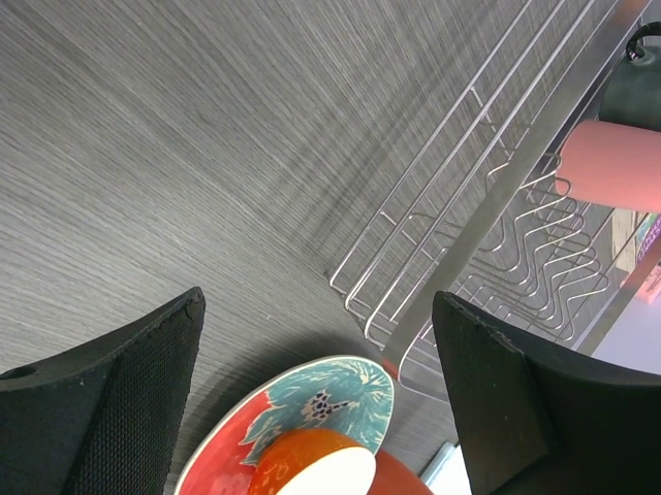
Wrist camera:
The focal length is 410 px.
### Should someone behind the camera, looking the same way, grab the dark grey mug seen at (x=635, y=88) with their left or right hand to avoid reaching across their body?
right

### If the pink handleless cup seen at (x=610, y=165) gets towed away from the middle of the image, which side goes last, right or left?
left

